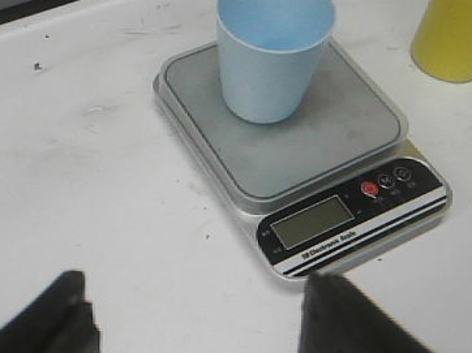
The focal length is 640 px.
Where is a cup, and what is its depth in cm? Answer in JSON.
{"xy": [277, 16], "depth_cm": 43.3}
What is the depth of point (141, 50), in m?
0.539
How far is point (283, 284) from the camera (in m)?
0.418
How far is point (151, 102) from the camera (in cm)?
50.6
